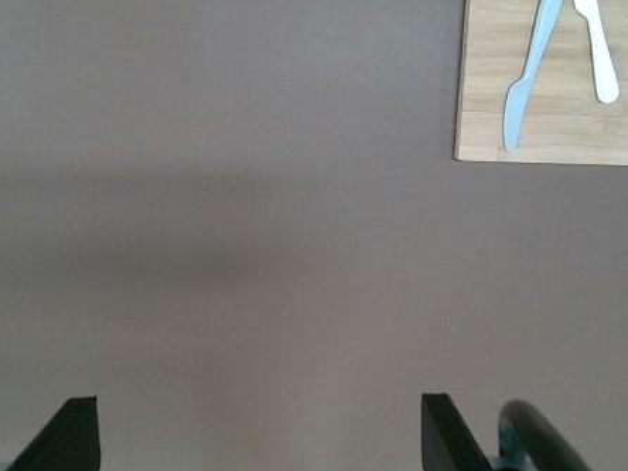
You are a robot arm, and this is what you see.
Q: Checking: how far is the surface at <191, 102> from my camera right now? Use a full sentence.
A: The z-distance from the camera to the surface at <191, 102> is 60.6 cm.
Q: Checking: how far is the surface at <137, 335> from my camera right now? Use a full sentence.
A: The z-distance from the camera to the surface at <137, 335> is 67.0 cm.
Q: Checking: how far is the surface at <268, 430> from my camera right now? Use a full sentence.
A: The z-distance from the camera to the surface at <268, 430> is 70.5 cm.
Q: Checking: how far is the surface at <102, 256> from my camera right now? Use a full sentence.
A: The z-distance from the camera to the surface at <102, 256> is 64.6 cm.
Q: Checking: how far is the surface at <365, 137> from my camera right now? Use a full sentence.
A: The z-distance from the camera to the surface at <365, 137> is 62.1 cm.
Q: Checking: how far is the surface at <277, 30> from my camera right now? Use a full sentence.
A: The z-distance from the camera to the surface at <277, 30> is 59.0 cm.
